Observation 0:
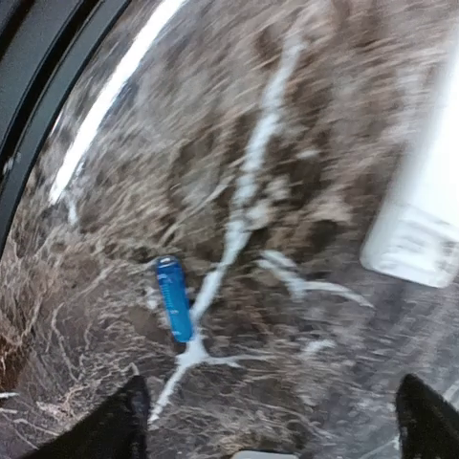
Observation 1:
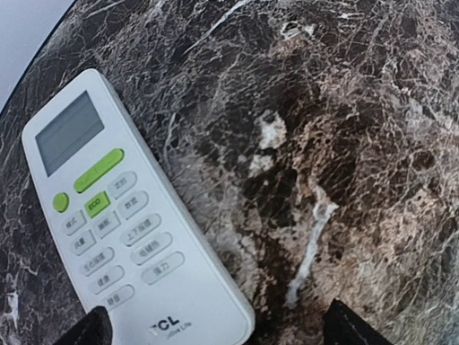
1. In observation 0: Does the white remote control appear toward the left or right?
right
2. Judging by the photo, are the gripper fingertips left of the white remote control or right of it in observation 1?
right
